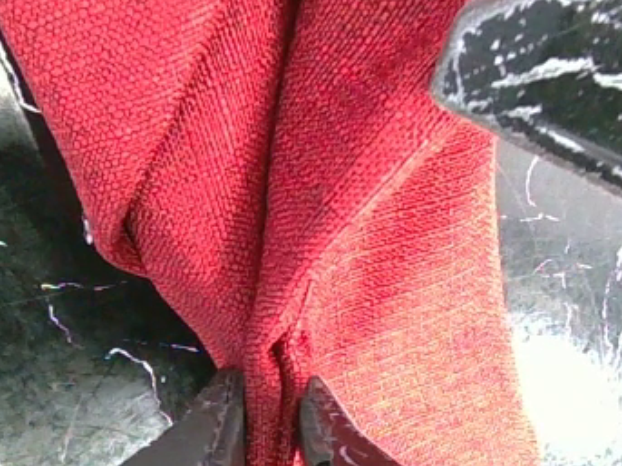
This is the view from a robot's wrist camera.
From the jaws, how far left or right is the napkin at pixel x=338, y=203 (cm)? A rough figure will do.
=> 1 right
